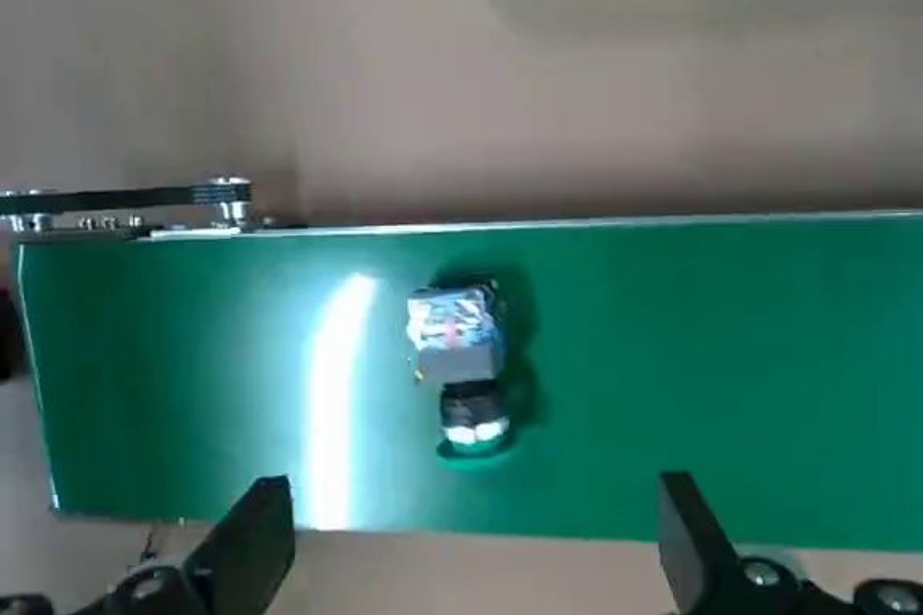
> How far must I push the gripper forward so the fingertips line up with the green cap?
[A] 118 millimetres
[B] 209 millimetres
[A] 118 millimetres
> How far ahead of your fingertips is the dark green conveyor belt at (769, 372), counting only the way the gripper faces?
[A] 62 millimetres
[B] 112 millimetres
[B] 112 millimetres
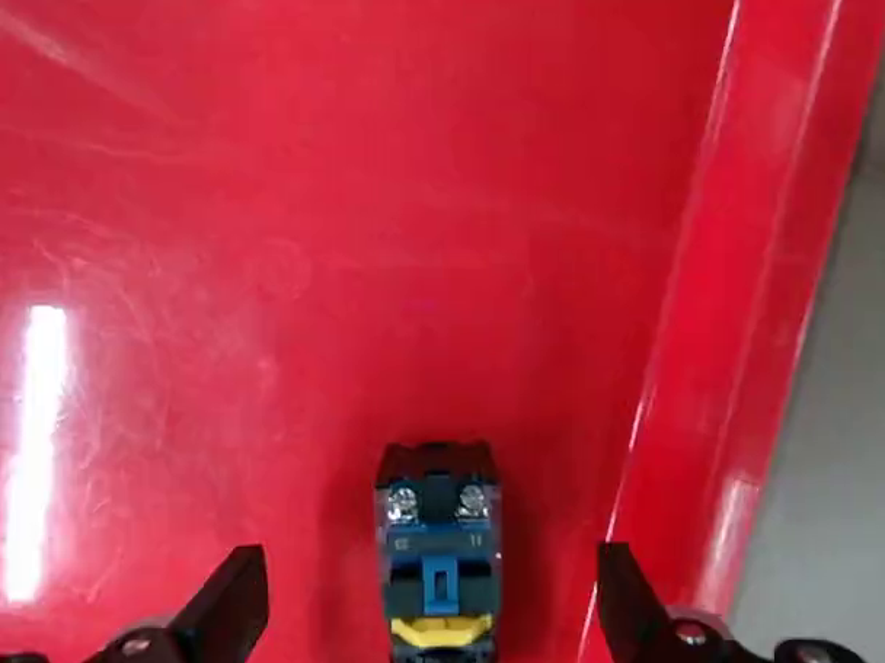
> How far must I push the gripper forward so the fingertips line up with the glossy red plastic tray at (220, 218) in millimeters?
8 millimetres
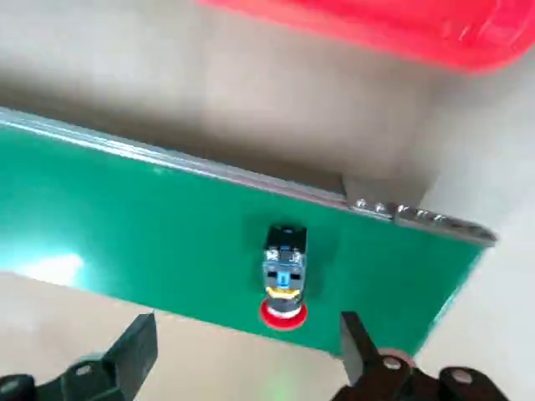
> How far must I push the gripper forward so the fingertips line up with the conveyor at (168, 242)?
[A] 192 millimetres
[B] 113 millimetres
[B] 113 millimetres
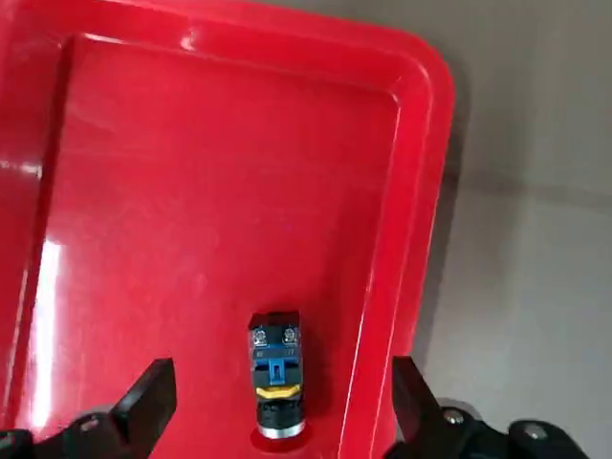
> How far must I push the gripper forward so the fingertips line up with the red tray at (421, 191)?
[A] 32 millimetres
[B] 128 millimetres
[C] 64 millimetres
[C] 64 millimetres
